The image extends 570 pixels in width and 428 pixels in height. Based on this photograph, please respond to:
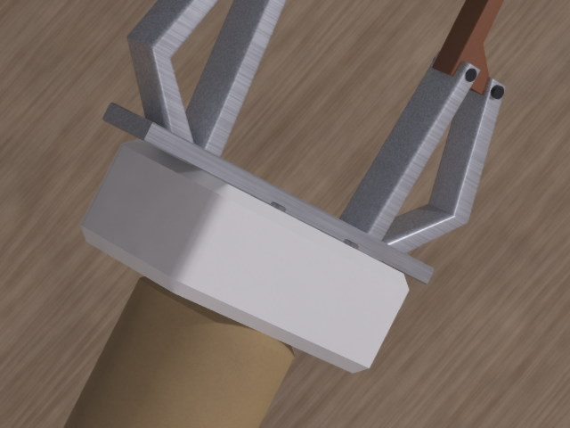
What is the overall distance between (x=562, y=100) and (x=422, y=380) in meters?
0.23

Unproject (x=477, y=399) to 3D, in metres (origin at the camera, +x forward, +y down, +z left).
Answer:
(1.588, 0.134, -0.140)

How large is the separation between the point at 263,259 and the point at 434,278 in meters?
0.96

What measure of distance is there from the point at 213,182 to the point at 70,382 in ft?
3.20

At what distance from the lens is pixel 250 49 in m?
0.64

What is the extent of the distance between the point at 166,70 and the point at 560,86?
101.5 cm

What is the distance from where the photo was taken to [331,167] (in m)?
1.60

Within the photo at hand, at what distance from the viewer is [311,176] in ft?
5.25

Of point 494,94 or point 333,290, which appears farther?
point 494,94

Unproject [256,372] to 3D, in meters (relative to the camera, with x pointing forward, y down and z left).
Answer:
(0.653, 0.047, 0.009)

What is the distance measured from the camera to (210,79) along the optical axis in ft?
2.12

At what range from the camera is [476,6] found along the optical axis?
69.8cm

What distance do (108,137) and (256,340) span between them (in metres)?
0.97

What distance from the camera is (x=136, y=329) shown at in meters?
0.66

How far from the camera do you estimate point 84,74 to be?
1608 millimetres

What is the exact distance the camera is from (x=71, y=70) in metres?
1.61

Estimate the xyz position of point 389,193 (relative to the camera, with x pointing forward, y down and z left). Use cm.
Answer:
(69.2, -0.6, -3.3)

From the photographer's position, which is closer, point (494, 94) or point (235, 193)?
point (235, 193)

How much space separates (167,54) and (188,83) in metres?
0.99

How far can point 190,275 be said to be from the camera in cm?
62.5

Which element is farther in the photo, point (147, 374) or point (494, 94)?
point (494, 94)
